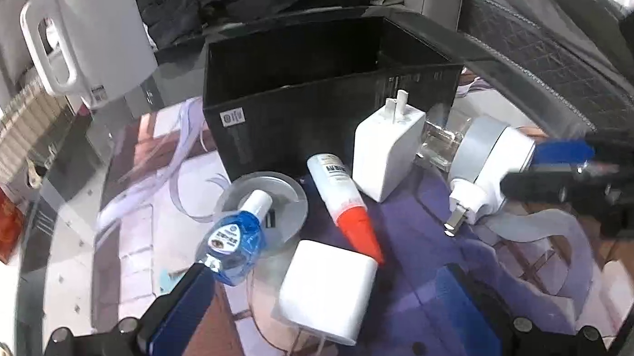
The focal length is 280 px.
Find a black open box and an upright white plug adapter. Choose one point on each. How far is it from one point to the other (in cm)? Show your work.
Black open box: pixel (327, 96), depth ≈ 15.8 cm
Upright white plug adapter: pixel (389, 152), depth ≈ 14.7 cm
Gap across the image ≈ 4.7 cm
Depth gap = 15.8 − 14.7 = 1.1 cm
Straight-line distance = √(gap across the image² + depth gap²) = √(4.7² + 1.1²) = 4.8 cm
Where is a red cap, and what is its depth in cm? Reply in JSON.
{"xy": [359, 233], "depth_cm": 15.2}
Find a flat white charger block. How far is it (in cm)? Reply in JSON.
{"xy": [327, 292], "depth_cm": 12.0}
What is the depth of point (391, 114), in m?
0.158
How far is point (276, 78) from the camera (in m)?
0.251
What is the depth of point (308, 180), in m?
0.199
